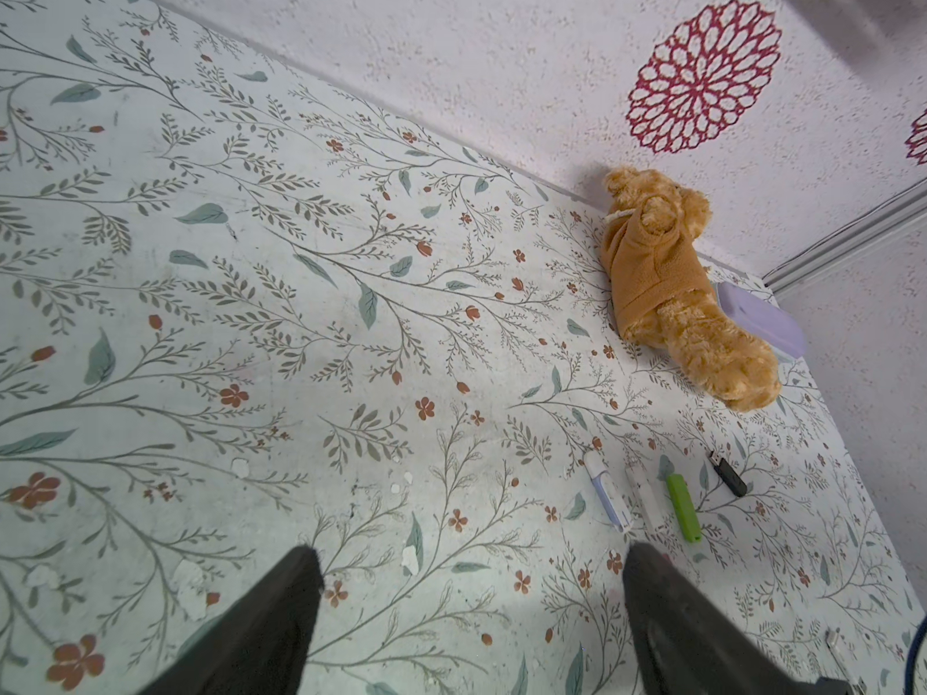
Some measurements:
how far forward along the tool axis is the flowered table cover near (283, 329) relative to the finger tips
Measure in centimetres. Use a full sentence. In the pointing direction, the distance still to close between the jaws and the flowered table cover is 19.5 centimeters.
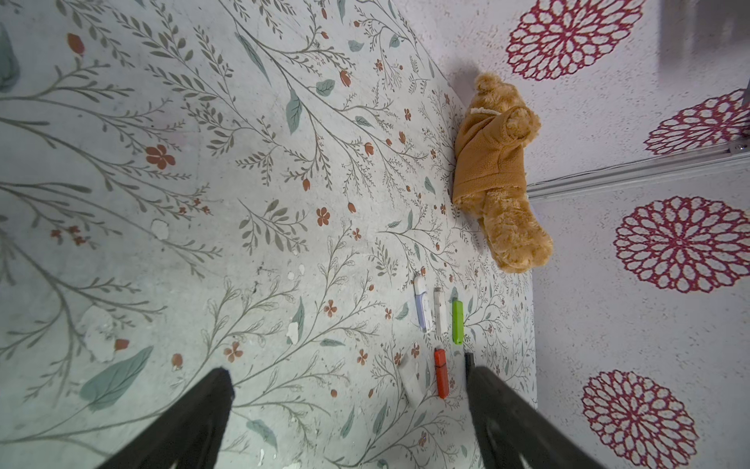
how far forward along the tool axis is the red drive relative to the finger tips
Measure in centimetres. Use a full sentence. In the pointing direction, the distance still to close between the jaws and the red drive is 18.2 centimeters.
